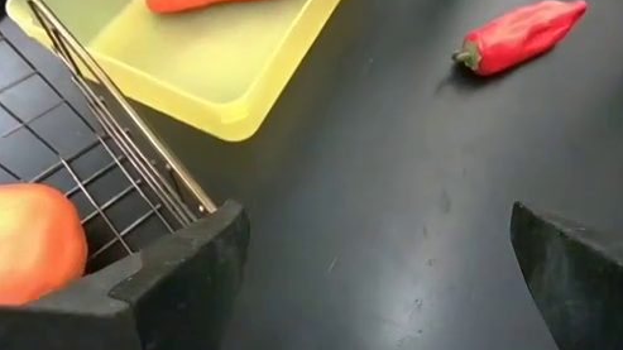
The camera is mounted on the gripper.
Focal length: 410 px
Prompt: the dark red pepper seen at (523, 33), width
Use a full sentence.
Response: A grasp on the dark red pepper seen at (523, 33) requires a jaw opening of about 0.041 m.

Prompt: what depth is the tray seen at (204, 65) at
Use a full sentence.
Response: In this image, the depth of the tray seen at (204, 65) is roughly 0.344 m.

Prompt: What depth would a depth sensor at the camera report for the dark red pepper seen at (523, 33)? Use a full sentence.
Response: The range from the camera to the dark red pepper seen at (523, 33) is 0.345 m.

